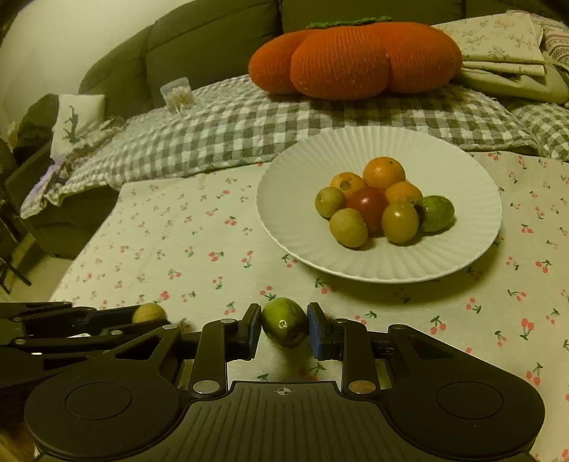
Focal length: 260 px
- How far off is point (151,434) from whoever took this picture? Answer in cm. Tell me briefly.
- The depth of point (151,434) is 3.7 cm.
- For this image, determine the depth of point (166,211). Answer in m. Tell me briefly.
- Looking through the camera, point (166,211) is about 0.332 m away.
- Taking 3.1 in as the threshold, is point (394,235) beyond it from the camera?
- Yes
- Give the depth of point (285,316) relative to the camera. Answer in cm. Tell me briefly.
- In this image, the depth of point (285,316) is roughly 12.5 cm.
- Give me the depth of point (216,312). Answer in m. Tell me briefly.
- The distance between the lens and point (216,312) is 0.200 m.
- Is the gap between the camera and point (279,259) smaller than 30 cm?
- Yes
